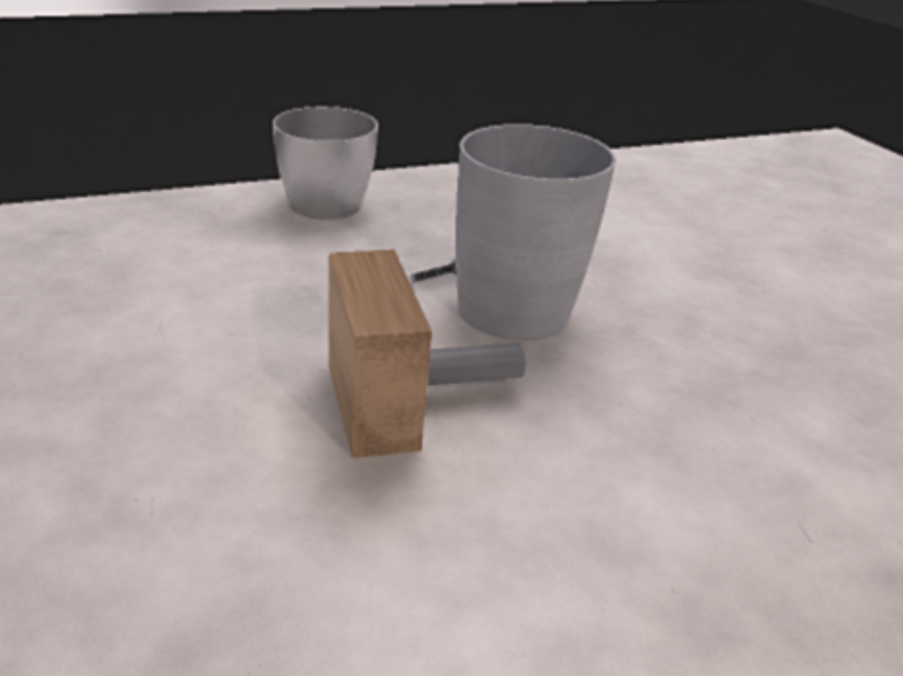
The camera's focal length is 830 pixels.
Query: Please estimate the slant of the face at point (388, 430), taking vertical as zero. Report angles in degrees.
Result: 0
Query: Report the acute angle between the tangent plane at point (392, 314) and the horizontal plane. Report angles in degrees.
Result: 0
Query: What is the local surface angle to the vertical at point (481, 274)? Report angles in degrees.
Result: 6
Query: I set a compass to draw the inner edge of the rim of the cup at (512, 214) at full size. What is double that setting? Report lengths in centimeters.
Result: 8.0
